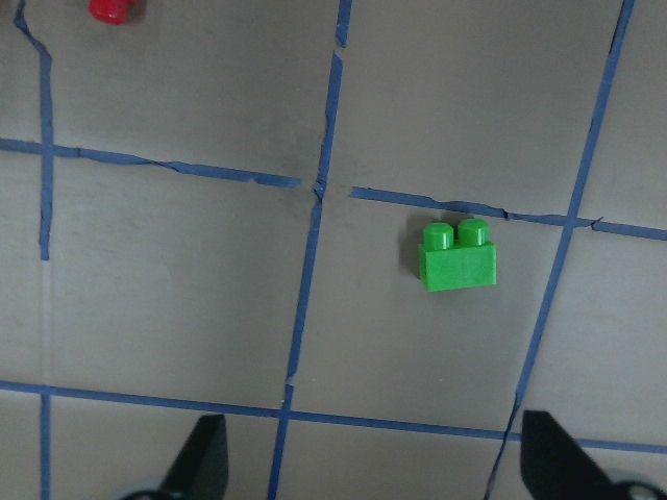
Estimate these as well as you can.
> What is the depth value of the green block located at (460, 257)? No need to be exact.
17 in
> how far between the spot at (368, 91) and the green block located at (460, 257)
No need to be exact.
7 in
> how far away is the spot at (442, 383) from the camera in this shot
No need to be exact.
20 in
> So how far away from us is the spot at (133, 435) in this picture? No need to be exact.
20 in
> How far from the camera would you say the spot at (591, 23) is? No need to be exact.
16 in
